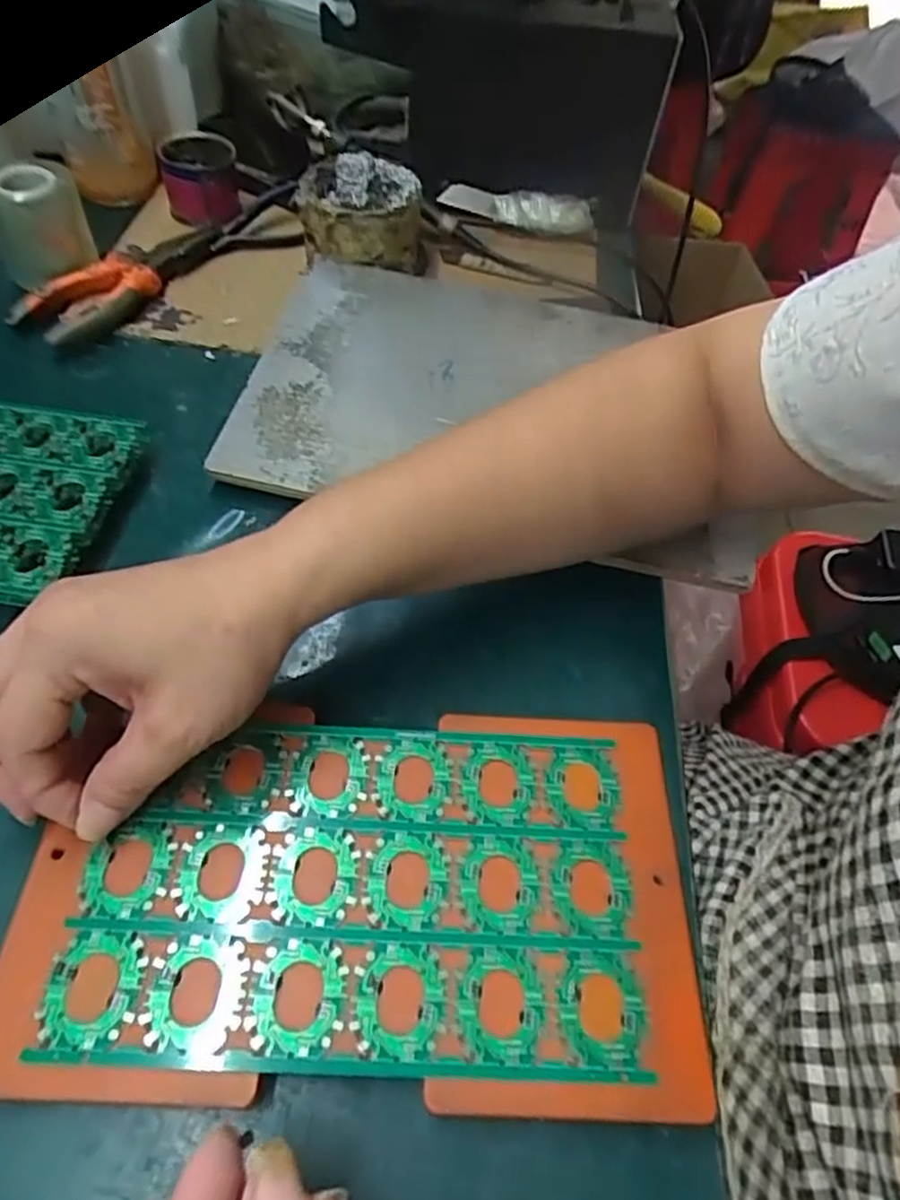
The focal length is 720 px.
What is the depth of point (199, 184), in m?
0.530
